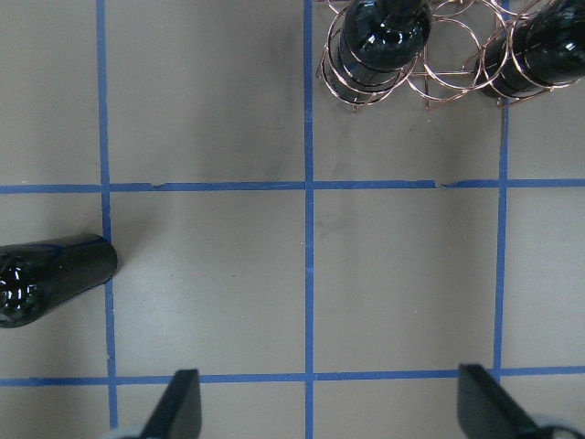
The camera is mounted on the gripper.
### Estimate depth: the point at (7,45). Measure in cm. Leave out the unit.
49.3

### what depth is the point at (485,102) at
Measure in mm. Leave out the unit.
515

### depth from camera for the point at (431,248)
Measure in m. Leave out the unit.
0.527

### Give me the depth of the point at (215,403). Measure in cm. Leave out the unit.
53.5

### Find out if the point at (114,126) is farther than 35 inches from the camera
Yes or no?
no

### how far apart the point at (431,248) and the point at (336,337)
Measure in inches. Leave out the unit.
6.5

